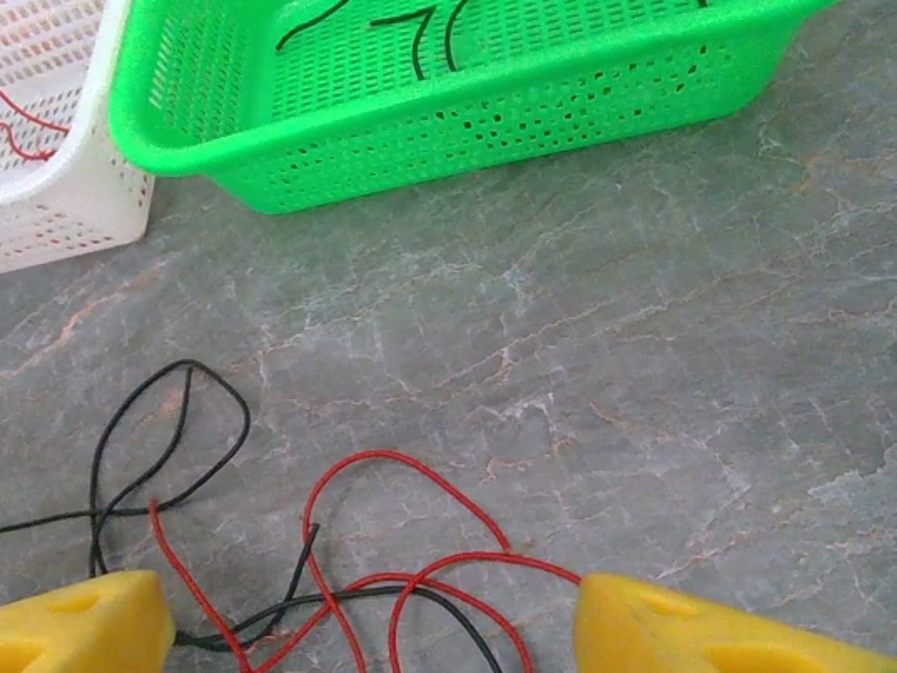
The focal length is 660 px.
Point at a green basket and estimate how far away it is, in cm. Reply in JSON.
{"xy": [301, 84], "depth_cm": 45.1}
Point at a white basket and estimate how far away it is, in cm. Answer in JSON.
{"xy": [0, 212], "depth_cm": 37.1}
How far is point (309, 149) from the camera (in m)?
0.327
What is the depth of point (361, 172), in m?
0.356
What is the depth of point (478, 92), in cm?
27.8
